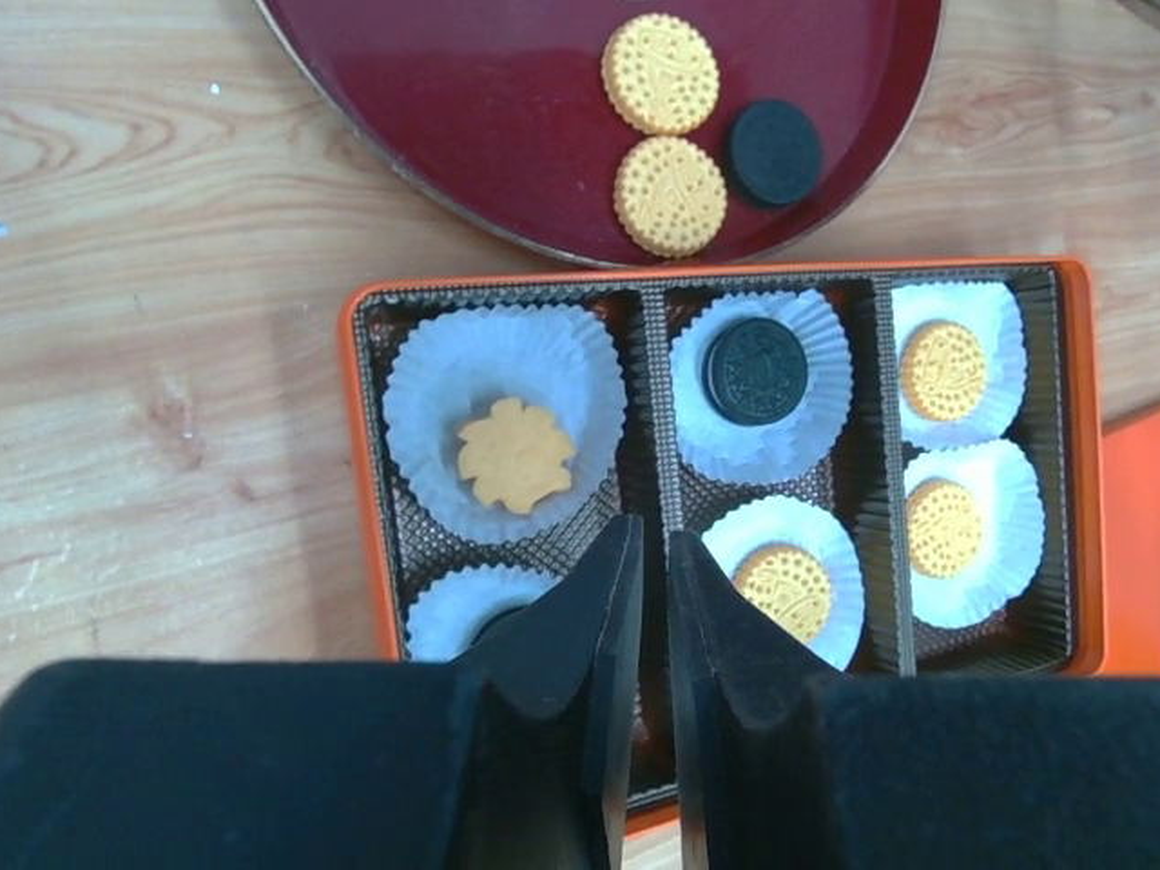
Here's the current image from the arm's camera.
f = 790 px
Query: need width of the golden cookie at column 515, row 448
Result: 3.8 centimeters
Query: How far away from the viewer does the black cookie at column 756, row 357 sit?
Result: 33.0 centimeters
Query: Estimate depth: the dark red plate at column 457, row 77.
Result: 29.4 centimeters
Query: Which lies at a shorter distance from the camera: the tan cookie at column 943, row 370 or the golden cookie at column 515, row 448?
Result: the golden cookie
